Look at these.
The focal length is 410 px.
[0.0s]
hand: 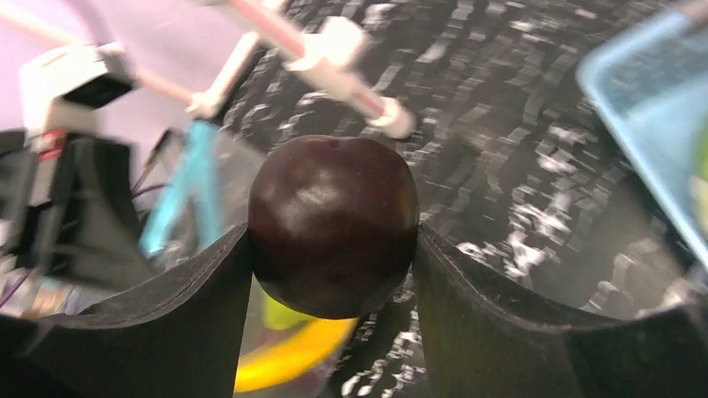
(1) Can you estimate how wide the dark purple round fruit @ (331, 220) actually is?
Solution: 5 centimeters
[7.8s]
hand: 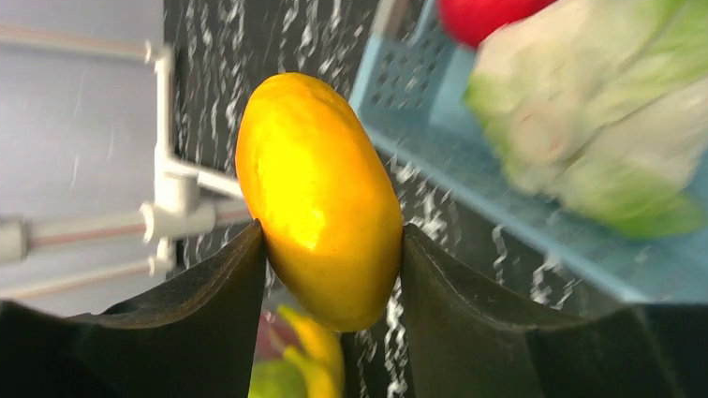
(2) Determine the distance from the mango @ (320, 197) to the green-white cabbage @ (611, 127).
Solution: 14 centimeters
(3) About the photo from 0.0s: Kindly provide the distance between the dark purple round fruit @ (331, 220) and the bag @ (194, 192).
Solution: 15 centimeters
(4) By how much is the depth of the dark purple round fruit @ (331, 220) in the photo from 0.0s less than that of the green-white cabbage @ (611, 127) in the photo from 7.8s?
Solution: 6 centimeters
